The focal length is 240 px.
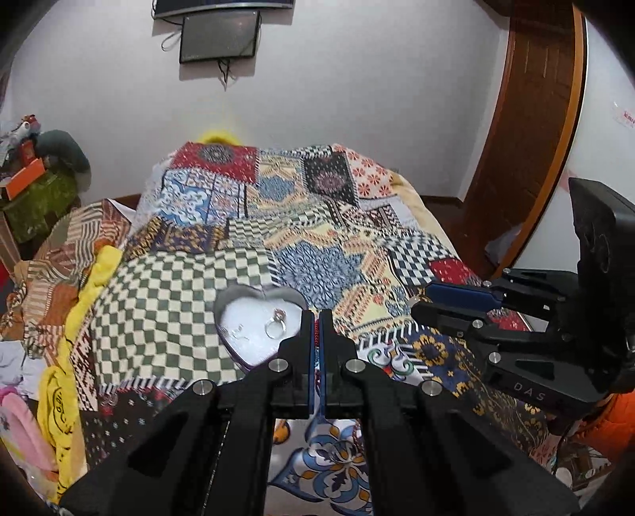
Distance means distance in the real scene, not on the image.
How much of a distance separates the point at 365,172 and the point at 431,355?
61.7 centimetres

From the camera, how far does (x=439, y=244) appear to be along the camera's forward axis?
44.3 centimetres

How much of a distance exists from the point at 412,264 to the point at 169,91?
4.619 feet

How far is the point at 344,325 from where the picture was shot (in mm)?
246

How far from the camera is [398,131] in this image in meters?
1.475

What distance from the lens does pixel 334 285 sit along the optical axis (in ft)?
1.026

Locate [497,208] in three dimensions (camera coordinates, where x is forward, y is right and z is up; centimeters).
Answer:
(151.5, 141.4, 36.9)

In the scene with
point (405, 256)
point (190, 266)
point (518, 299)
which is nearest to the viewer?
point (518, 299)

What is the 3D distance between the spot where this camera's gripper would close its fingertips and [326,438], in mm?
112

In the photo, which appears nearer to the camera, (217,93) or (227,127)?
(217,93)

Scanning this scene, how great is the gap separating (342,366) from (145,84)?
1.527 m

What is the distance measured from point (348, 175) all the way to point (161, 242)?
21.96 inches

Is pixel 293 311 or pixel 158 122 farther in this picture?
pixel 158 122

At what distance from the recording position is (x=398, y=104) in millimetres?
1334

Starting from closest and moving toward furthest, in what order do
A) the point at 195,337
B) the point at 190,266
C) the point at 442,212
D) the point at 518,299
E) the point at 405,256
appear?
the point at 518,299
the point at 195,337
the point at 190,266
the point at 405,256
the point at 442,212

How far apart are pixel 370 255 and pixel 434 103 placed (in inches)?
66.47

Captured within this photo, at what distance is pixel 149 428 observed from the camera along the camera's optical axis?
42 millimetres

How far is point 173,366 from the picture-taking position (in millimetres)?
193

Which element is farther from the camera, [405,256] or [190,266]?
[405,256]

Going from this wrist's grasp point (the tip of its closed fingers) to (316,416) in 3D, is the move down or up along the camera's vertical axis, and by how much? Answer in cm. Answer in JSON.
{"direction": "down", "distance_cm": 9.7}

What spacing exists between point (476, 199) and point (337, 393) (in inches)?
88.30

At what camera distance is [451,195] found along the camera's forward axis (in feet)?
6.686

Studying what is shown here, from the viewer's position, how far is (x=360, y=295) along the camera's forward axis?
0.275 meters

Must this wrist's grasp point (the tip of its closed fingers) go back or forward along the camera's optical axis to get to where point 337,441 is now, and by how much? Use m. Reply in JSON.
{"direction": "forward", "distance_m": 0.021}

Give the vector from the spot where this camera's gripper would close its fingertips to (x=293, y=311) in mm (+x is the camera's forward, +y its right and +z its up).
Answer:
(120, -26, -24)

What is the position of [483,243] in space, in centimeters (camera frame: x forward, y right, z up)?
(160.9, 131.1, 9.5)

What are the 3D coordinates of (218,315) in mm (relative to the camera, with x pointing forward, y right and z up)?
(235, -104, -63)
